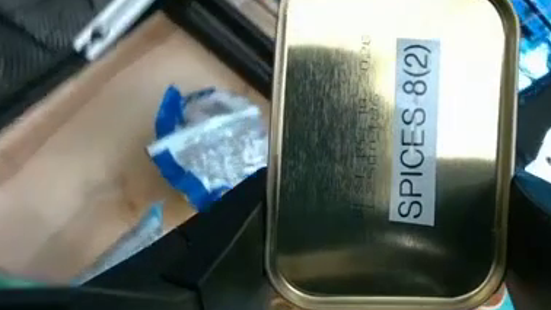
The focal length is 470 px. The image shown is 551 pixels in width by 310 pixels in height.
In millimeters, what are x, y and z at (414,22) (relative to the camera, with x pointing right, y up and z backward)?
(26, 25, -84)

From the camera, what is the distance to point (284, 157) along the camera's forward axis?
0.090m

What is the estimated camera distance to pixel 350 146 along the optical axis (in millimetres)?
88

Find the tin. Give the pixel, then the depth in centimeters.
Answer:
(391, 140), 8.7 centimeters

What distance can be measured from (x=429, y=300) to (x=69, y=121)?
31.8 cm

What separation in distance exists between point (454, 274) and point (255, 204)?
3.9cm

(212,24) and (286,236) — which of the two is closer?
(286,236)

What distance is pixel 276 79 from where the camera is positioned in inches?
3.52

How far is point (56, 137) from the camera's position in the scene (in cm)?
34.0

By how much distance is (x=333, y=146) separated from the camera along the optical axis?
0.088 meters

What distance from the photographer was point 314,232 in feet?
0.293

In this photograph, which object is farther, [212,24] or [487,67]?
[212,24]

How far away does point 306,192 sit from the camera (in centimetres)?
8.9

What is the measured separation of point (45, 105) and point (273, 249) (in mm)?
305

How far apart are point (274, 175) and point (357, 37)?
0.030 meters

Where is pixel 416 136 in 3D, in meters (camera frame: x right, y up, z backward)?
(0.026, 0.003, -0.086)

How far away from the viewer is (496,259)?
0.285 feet

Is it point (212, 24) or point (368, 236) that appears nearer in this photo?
point (368, 236)
